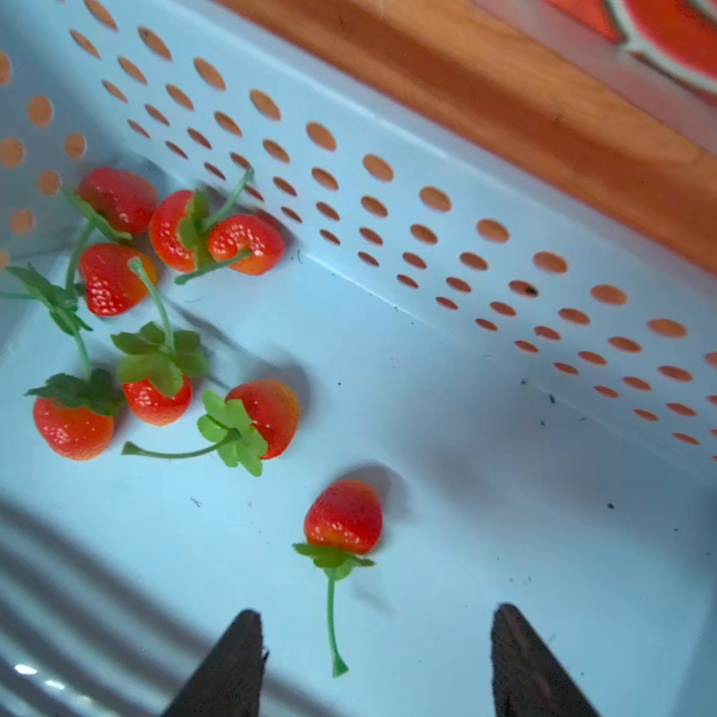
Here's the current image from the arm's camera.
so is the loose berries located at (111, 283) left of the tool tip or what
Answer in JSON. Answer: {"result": true}
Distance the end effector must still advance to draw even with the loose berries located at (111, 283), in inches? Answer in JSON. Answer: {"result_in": 3.3}
